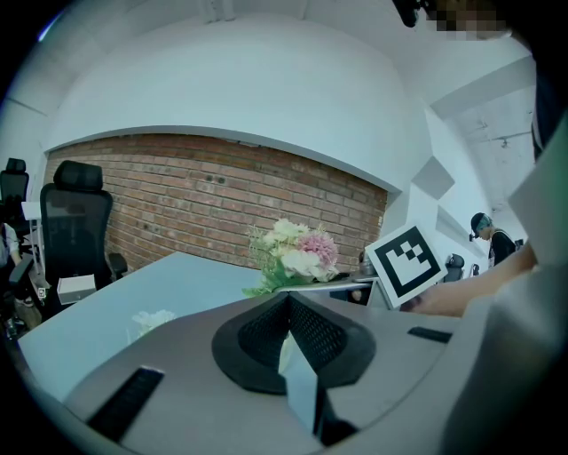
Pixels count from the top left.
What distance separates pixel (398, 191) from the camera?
70.5 cm

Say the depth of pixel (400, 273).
9.7 cm

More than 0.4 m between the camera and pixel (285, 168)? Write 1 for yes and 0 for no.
1

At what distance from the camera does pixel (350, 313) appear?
6.9 cm

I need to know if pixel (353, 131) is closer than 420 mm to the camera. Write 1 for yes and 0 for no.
0

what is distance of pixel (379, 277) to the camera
10.6 cm

